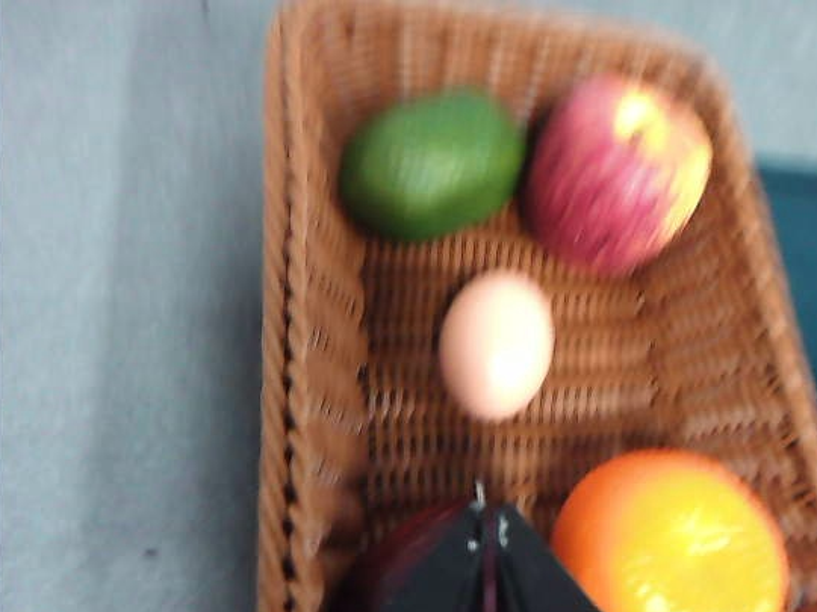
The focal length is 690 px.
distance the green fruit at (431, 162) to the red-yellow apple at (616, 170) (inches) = 2.7
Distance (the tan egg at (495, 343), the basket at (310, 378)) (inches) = 2.7
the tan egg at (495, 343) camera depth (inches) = 9.8
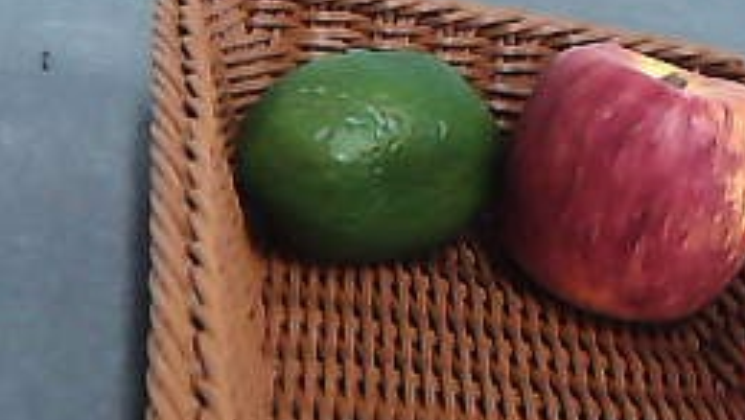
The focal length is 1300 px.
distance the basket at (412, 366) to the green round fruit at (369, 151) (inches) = 2.2
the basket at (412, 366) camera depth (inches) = 13.2
